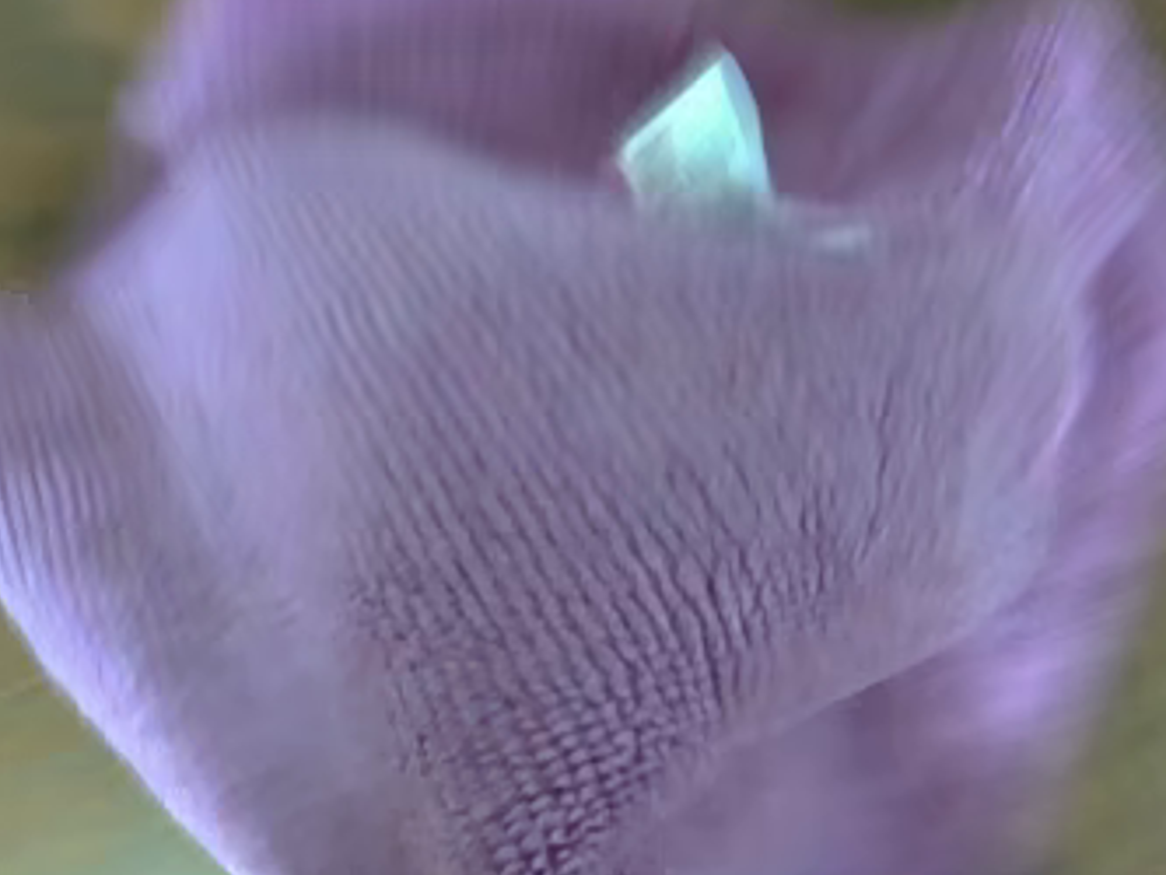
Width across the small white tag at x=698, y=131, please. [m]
0.022 metres
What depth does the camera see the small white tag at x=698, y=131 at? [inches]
It's 7.7 inches away.
